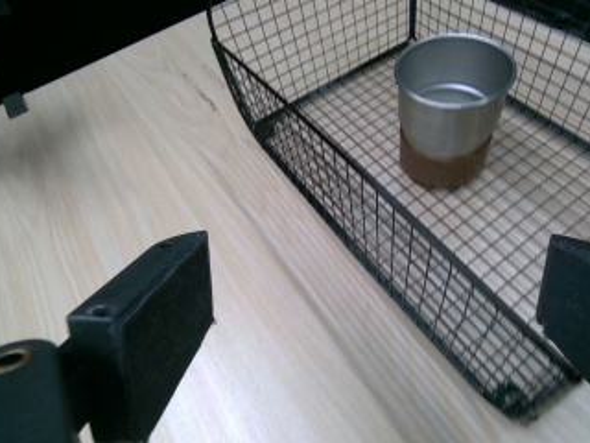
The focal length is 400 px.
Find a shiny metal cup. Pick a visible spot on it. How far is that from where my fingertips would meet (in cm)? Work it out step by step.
Where the fingertips would meet: at (366, 244), depth ≈ 11.2 cm
Shiny metal cup: at (454, 67), depth ≈ 30.1 cm
Forward = object depth - fingertip depth = 30.1 - 11.2 = 18.9 cm
Right of the fingertips ≈ 8.1 cm
Down from the fingertips ≈ -12.2 cm
Straight-line distance = √(forward² + right² + down²) = √(18.9² + 8.1² + (-12.2)²) = 23.9 cm
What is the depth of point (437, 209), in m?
0.312
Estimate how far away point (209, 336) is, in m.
0.277
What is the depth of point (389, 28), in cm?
45.9
